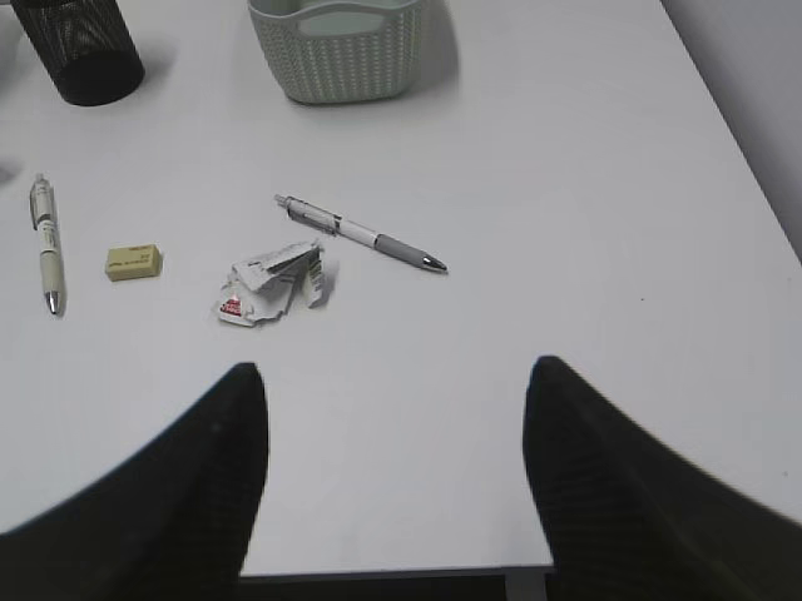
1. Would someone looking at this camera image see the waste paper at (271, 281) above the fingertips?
Yes.
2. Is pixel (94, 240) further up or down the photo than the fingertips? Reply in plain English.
In the photo, pixel (94, 240) appears further up.
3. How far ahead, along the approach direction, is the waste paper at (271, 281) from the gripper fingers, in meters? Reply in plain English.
The gripper's remaining advance to be level with the waste paper at (271, 281) is 0.263 m.
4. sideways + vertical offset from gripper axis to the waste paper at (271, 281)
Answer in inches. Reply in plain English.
The alignment correction needed for the waste paper at (271, 281) in the gripper frame is 3.0 in left and 3.7 in down.
